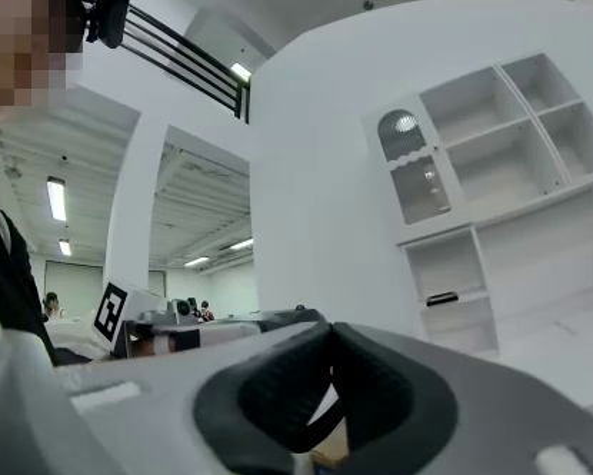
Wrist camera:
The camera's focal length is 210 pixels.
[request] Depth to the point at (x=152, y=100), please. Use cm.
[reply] 128
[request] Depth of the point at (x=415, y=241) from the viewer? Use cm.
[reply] 74
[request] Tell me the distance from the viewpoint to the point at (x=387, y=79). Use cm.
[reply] 112
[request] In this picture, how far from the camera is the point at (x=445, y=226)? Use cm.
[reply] 66
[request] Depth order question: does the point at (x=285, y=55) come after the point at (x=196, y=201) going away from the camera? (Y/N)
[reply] N.
